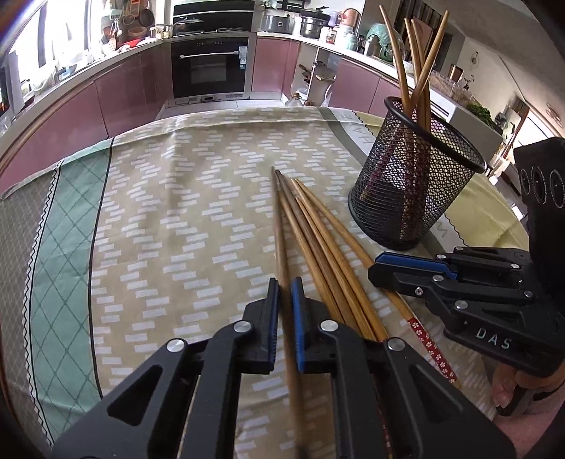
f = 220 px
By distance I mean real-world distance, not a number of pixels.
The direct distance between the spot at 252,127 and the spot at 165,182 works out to 12.0 cm.
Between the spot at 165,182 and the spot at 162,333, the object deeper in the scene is the spot at 165,182.
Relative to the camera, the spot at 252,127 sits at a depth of 23.0 cm.
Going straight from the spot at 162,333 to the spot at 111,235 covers 8.8 cm.
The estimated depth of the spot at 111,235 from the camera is 12.9 cm.
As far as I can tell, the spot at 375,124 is 30.0 cm from the camera.
